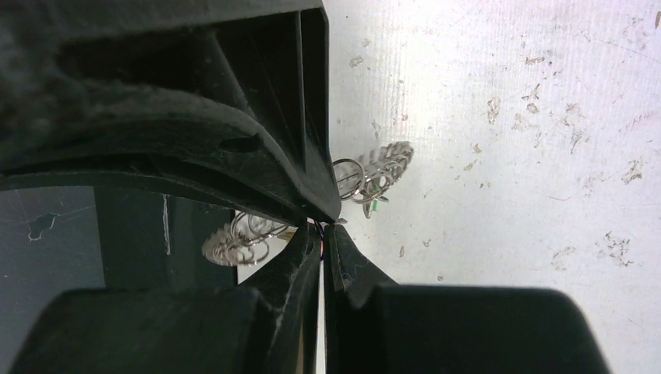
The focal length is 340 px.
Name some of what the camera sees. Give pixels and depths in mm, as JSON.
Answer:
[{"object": "green-headed key", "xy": [375, 204], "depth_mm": 308}]

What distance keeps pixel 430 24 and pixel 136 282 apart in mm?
364

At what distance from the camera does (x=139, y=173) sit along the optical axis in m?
0.077

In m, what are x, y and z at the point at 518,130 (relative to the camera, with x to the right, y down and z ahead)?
(0.163, -0.048, 0.288)

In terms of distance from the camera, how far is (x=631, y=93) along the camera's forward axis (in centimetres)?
27.7

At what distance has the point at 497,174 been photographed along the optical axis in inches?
11.65

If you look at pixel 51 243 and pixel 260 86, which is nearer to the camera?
pixel 260 86

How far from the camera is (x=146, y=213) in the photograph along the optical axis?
0.321m

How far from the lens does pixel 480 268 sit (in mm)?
313

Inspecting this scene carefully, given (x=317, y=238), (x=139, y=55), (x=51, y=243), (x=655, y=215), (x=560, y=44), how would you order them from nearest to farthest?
(x=139, y=55) < (x=317, y=238) < (x=560, y=44) < (x=655, y=215) < (x=51, y=243)

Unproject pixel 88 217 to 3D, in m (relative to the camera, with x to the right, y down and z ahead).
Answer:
(-0.234, 0.031, 0.327)

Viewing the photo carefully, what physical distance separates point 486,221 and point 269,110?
10.54 inches

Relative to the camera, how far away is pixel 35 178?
0.064 metres

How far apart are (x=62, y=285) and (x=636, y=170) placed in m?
0.555

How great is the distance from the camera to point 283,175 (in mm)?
90

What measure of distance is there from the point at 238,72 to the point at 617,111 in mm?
331

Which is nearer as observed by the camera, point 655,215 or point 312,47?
point 312,47

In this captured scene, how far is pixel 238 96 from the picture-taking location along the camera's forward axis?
6.2 cm
